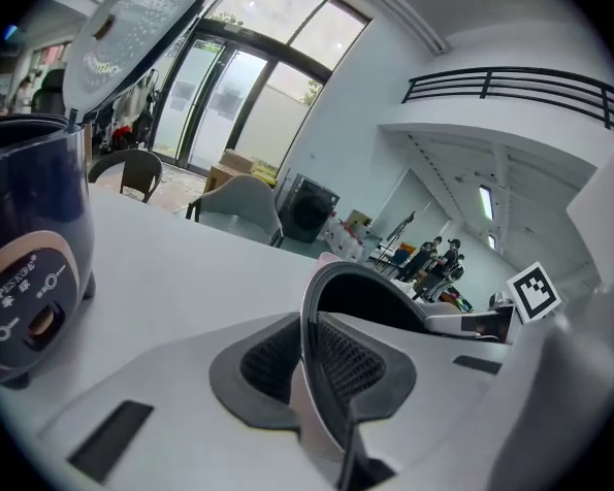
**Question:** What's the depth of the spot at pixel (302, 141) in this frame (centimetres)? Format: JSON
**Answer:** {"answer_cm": 283.3}

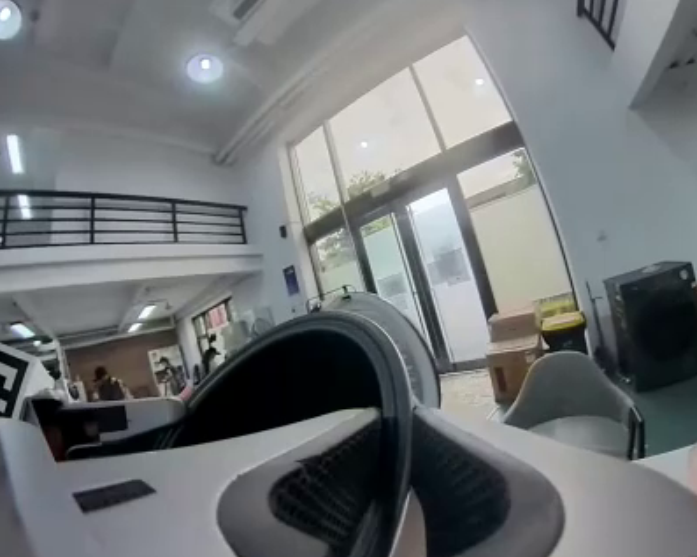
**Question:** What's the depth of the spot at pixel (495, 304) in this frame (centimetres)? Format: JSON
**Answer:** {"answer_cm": 343.7}

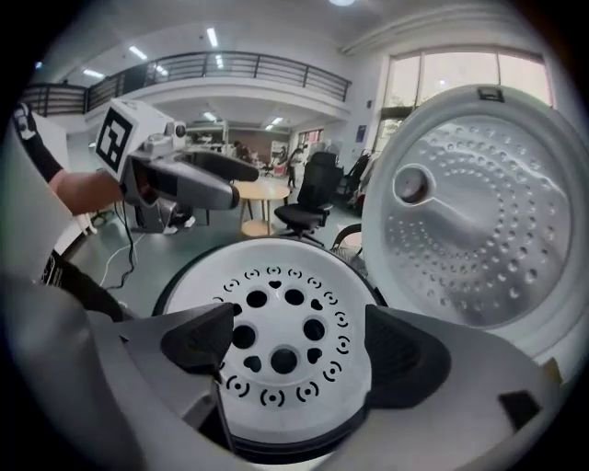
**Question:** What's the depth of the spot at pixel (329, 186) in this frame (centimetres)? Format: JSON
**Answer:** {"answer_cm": 175.6}

